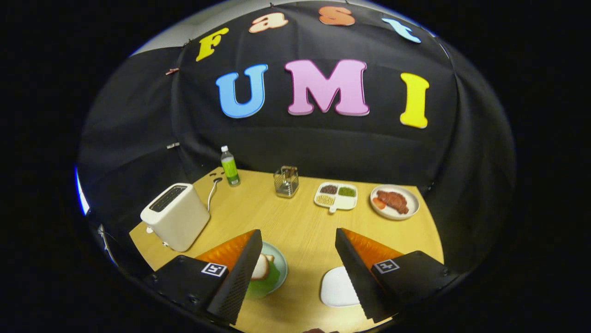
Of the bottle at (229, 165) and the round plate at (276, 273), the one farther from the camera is the bottle.
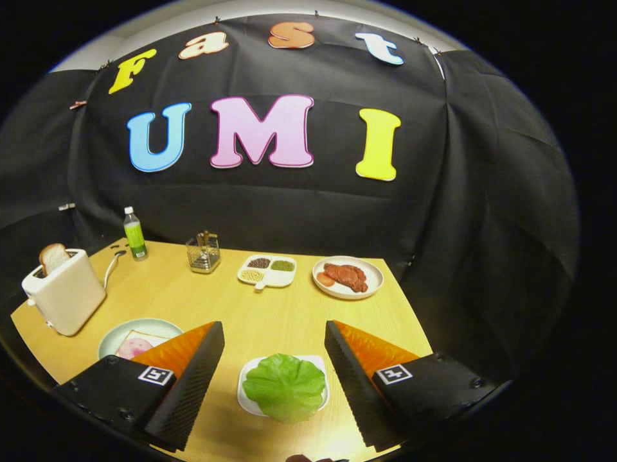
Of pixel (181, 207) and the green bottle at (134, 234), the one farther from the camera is pixel (181, 207).
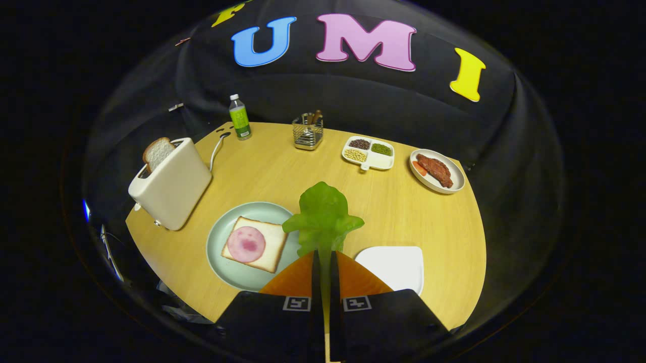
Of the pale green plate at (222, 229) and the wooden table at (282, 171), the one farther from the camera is the wooden table.
